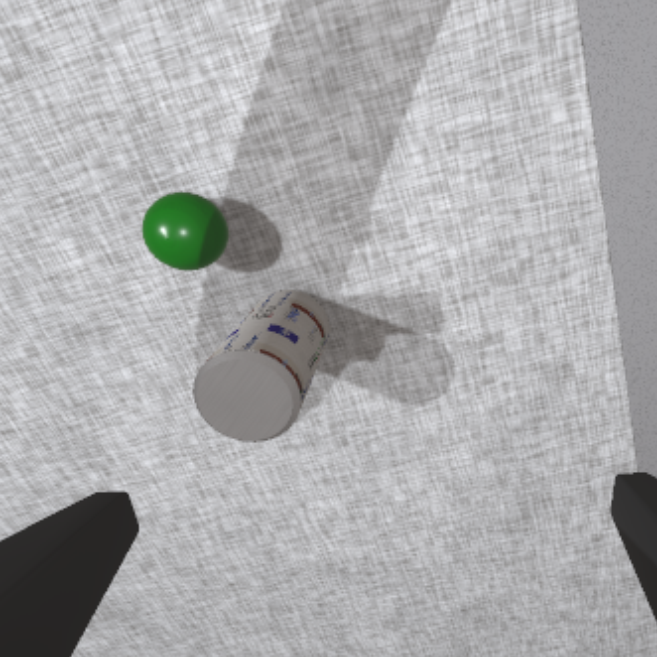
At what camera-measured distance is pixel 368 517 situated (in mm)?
484

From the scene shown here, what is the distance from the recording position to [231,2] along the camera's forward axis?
1.061 feet

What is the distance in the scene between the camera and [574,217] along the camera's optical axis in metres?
0.332

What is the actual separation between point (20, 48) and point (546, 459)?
1.755 ft

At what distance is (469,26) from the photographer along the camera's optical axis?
0.976 ft

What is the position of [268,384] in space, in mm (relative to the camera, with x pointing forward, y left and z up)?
(294, 31, -33)

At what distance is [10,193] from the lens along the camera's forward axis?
0.408 m

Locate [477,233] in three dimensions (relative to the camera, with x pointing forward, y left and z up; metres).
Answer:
(0.351, -0.123, 0.077)

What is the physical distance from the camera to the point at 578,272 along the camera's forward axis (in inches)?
13.69

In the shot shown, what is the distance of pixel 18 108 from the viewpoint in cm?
38.0

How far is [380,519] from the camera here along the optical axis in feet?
1.584
